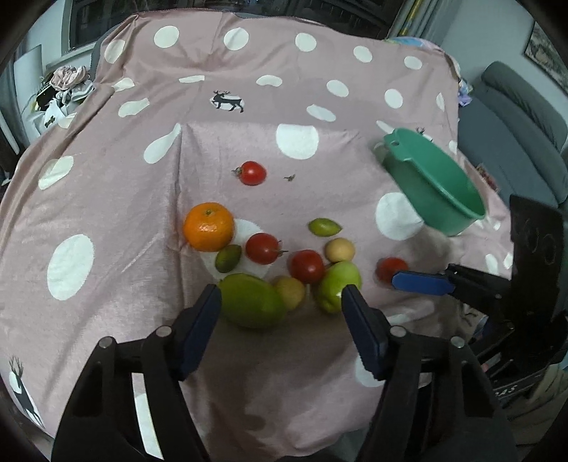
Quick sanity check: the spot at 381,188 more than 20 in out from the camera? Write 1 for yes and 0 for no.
0

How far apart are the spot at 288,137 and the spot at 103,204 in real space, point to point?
10 in.

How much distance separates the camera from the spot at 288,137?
11 in.

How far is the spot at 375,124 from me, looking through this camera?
19 in.

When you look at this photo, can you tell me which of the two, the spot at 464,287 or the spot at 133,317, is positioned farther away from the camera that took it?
The spot at 464,287.

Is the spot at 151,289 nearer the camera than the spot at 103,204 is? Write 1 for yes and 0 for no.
1

